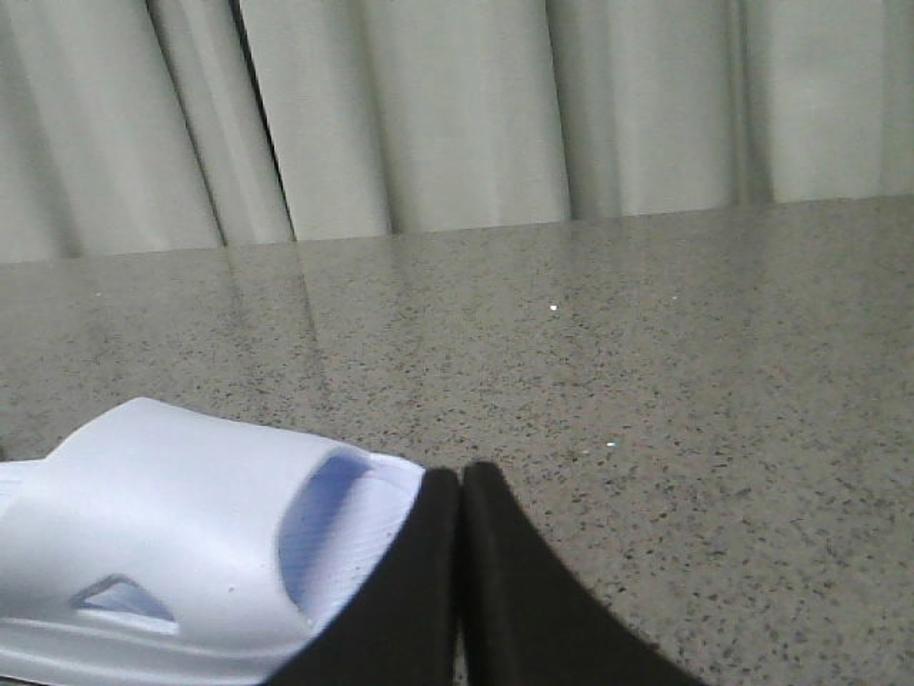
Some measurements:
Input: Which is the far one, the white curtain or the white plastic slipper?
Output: The white curtain.
